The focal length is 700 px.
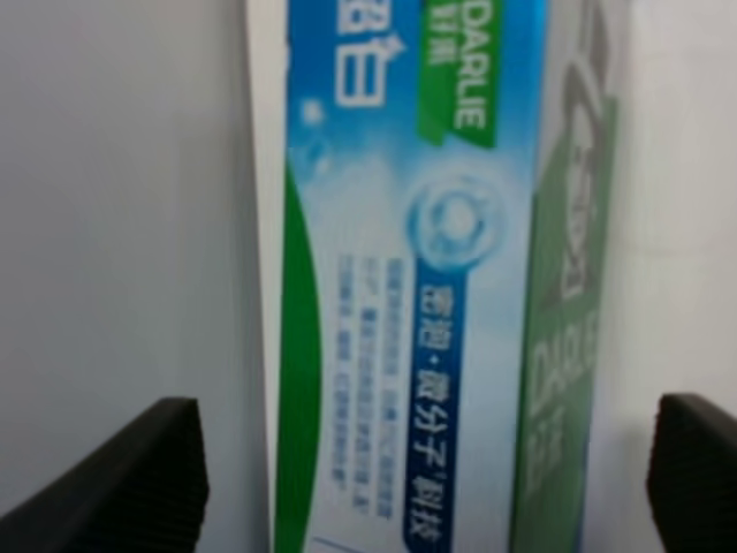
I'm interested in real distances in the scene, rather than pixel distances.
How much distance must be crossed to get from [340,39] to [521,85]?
1.12 inches

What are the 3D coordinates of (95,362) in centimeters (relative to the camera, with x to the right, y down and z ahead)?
(-5.9, 2.0, 15.3)

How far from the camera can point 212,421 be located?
186 mm

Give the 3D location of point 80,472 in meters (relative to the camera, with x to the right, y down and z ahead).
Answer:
(-0.037, 0.026, 0.091)

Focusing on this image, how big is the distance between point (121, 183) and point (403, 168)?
8.4 cm

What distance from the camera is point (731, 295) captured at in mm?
127

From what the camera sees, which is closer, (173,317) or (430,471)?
(430,471)

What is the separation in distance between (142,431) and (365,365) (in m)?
0.034

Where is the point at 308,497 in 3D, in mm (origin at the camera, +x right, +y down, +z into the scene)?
(-10, 37, 115)

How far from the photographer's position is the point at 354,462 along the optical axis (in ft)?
0.358

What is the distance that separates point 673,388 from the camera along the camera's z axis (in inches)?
5.30

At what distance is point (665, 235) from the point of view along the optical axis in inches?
5.17

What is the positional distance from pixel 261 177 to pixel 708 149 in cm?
10.3

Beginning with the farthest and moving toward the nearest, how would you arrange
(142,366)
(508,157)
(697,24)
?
(142,366), (697,24), (508,157)

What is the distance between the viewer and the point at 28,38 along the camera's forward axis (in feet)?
0.450

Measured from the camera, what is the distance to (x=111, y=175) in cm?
15.5

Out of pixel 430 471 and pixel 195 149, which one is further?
pixel 195 149

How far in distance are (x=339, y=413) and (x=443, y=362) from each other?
0.021 m

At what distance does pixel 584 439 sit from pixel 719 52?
75 millimetres

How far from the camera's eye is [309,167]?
0.108 metres

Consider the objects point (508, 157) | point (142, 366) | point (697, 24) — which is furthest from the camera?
point (142, 366)

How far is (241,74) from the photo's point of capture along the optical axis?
183 mm
